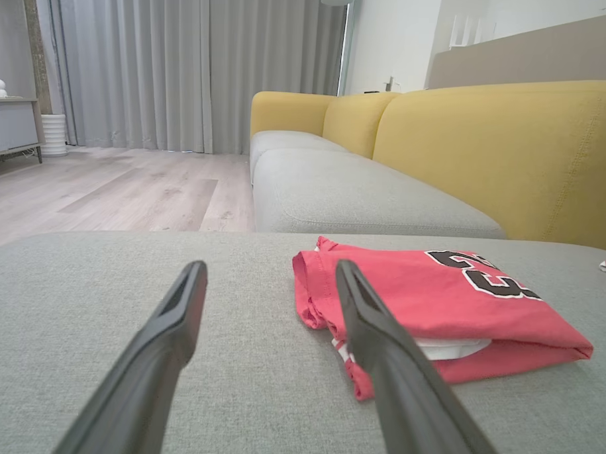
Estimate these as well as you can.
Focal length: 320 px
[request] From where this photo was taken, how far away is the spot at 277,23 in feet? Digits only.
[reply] 11.1
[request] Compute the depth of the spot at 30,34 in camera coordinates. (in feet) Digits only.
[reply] 8.1
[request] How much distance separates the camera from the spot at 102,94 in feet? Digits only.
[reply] 10.8
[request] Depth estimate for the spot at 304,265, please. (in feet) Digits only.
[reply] 1.0
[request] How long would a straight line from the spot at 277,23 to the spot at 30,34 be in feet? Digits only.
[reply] 7.4
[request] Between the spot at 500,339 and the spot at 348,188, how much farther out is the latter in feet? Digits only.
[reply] 1.9
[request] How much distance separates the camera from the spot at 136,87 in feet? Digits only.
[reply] 10.9
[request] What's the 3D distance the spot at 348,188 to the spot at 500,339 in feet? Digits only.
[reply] 2.0
